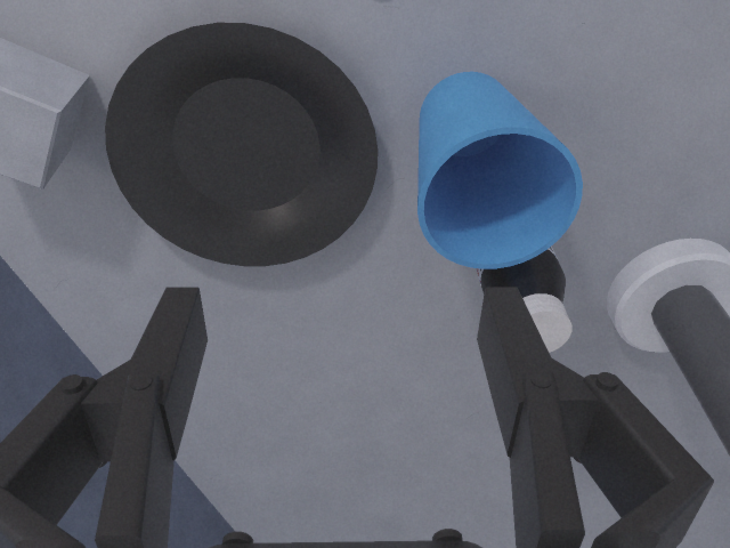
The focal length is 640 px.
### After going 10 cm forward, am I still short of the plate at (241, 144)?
Yep.

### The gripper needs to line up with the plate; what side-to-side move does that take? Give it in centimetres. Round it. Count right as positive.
-6

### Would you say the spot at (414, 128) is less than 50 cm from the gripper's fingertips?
Yep.

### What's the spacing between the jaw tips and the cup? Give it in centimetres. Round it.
21

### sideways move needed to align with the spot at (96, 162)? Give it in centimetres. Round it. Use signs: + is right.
-15

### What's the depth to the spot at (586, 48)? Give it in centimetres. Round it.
34

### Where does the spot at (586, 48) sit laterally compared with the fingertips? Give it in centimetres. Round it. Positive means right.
13

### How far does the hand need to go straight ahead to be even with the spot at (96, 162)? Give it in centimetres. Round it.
21

